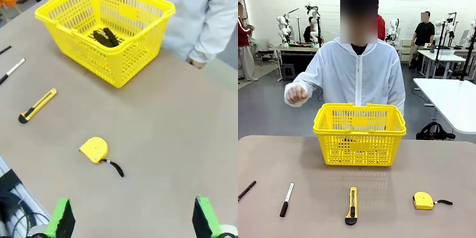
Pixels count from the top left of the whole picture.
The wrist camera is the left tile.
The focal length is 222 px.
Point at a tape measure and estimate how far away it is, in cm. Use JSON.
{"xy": [95, 150], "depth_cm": 53.2}
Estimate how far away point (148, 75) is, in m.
0.653
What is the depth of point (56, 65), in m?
0.695
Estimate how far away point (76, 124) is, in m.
0.592
